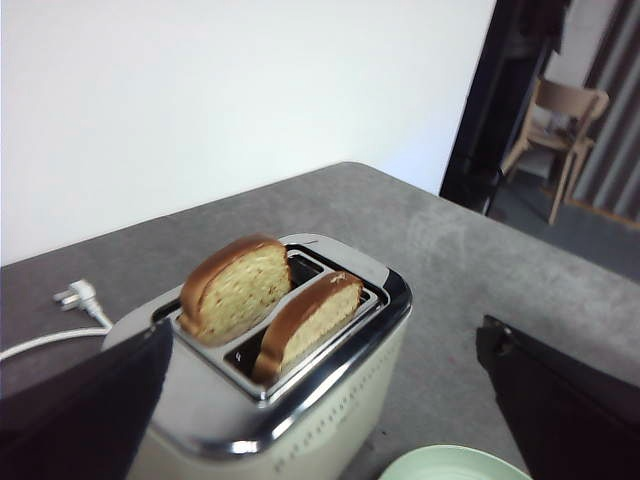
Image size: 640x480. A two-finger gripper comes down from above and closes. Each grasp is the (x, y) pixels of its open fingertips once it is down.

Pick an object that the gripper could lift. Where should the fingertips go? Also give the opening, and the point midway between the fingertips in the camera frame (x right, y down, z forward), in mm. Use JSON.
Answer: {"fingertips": [[259, 329], [329, 349]], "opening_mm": 53, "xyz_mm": [-24, 71, 322]}

